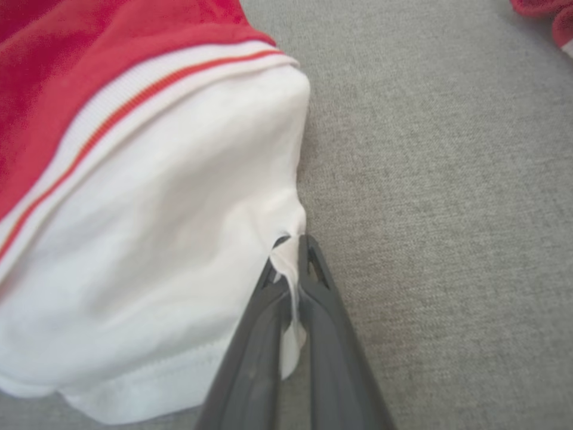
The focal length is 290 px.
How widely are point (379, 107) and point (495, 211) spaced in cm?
7.0

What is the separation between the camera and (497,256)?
9.6 centimetres

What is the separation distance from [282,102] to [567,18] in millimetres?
147

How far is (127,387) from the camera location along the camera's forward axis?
0.295 feet

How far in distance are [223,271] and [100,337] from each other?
40 mm

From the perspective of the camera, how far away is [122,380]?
90 millimetres

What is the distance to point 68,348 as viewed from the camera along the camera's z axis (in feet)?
0.281

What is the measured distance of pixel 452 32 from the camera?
15.9 centimetres

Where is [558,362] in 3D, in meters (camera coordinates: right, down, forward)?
(0.083, 0.045, 0.078)

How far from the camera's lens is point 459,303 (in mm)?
91

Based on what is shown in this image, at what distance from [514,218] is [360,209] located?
56 mm

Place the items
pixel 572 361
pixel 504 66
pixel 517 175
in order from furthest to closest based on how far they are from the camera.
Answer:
pixel 504 66 > pixel 517 175 > pixel 572 361

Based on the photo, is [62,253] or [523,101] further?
[523,101]

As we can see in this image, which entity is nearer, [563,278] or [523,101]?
[563,278]

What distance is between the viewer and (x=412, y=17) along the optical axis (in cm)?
17.4

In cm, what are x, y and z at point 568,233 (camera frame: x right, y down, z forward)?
(10.0, 0.6, 9.4)

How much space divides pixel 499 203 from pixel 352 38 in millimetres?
127

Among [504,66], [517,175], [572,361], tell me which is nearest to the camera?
[572,361]

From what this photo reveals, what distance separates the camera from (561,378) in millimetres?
75

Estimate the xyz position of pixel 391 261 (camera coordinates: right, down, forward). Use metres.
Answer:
(0.038, 0.017, 0.102)

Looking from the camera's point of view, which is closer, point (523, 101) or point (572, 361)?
point (572, 361)

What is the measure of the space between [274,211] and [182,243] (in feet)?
0.108

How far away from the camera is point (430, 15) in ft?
0.562
